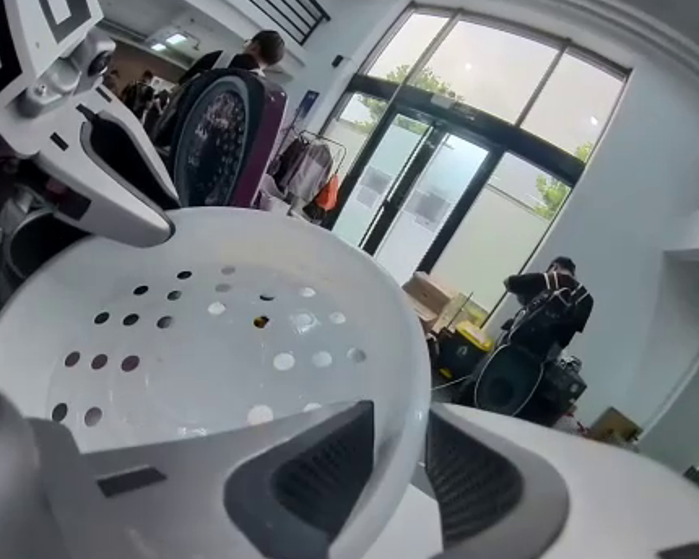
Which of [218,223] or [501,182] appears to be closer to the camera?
[218,223]

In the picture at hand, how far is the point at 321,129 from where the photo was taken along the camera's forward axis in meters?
3.637

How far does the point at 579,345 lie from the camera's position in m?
1.712

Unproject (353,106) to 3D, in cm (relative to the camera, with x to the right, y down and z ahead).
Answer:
(-3.9, -267.4, 340.4)

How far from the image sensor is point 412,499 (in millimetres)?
332

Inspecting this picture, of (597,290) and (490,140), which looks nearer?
(597,290)

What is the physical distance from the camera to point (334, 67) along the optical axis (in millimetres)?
3214

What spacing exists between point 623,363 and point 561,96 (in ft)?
10.404

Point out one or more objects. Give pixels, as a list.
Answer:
- tray wall [400, 413]

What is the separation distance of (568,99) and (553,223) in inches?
65.84

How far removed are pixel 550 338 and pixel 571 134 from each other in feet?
8.400

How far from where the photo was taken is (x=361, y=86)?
128.53 inches

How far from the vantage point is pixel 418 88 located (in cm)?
278.4

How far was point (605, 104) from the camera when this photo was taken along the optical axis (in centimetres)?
153.2

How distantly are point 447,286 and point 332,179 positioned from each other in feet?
6.490

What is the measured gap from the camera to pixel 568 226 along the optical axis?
5.869 ft

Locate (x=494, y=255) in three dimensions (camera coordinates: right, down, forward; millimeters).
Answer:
(1626, -281, 2443)

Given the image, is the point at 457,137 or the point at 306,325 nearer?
the point at 306,325
